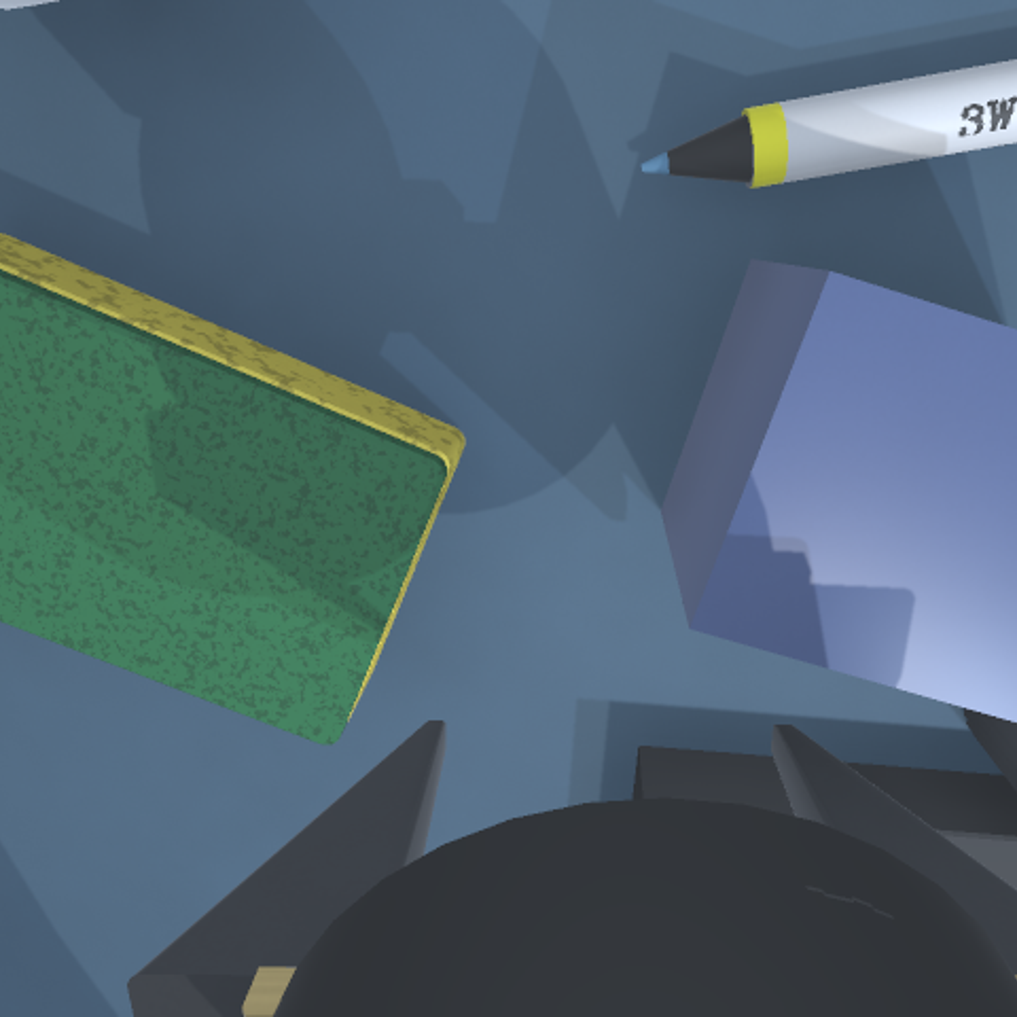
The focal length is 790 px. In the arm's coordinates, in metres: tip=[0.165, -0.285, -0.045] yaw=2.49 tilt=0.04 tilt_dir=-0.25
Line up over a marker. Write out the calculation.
Marker: pixel (929, 115)
Spot straight below the gripper: (605, 622)
Gap right in the picture ≈ 0.055 m
Gap up in the picture ≈ 0.112 m
Picture right, in the arm's axes = (cos(yaw), sin(yaw)) = (cos(2.49), sin(2.49)) = (-0.795, 0.606)
Picture up, in the arm's axes = (-sin(yaw), cos(yaw)) = (-0.606, -0.795)
Move = gap right · picture right + gap up · picture up = 0.055 · (-0.795, 0.606) + 0.112 · (-0.606, -0.795) = (-0.112, -0.056) m
Goal = tip + move = (0.165, -0.285) + (-0.112, -0.056) = (0.053, -0.341) m
Length of the move = √((-0.112)² + (-0.056)²) = 0.125 m
Lined up already (within 0.02 m)? 0.125 ≥ 0.02, so no
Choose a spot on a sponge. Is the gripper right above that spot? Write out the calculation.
Sponge: pixel (145, 479)
Spot straight below the gripper: (605, 622)
Gap right in the picture ≈ -0.093 m
Gap up in the picture ≈ 0.045 m
Picture right, in the arm's axes = (cos(yaw), sin(yaw)) = (cos(2.49), sin(2.49)) = (-0.795, 0.606)
Picture up, in the arm's axes = (-sin(yaw), cos(yaw)) = (-0.606, -0.795)
Move = gap right · picture right + gap up · picture up = -0.093 · (-0.795, 0.606) + 0.045 · (-0.606, -0.795) = (0.047, -0.092) m
Goal = tip + move = (0.165, -0.285) + (0.047, -0.092) = (0.212, -0.377) m
Length of the move = √(0.047² + (-0.092)²) = 0.103 m
Lined up (within 0.02 m)? 0.103 ≥ 0.02, so no
